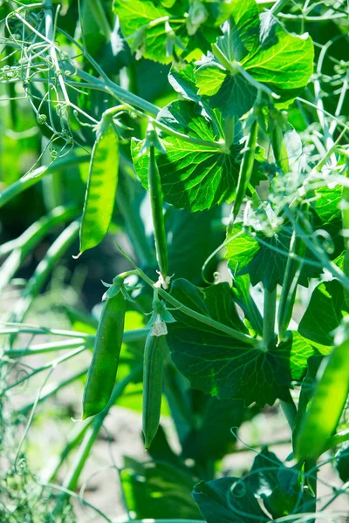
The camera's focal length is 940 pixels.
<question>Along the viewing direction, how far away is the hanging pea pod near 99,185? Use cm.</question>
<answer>Roughly 48.5 centimetres.</answer>
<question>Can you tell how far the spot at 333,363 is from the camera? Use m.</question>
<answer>Roughly 0.390 metres.</answer>
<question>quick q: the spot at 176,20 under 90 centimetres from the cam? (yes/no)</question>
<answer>Yes.</answer>
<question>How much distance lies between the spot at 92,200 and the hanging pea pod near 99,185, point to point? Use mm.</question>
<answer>Roughly 10 millimetres.</answer>
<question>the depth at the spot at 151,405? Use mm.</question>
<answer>Roughly 508 millimetres.</answer>
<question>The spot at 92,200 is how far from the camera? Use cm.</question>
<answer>Roughly 49.0 centimetres.</answer>
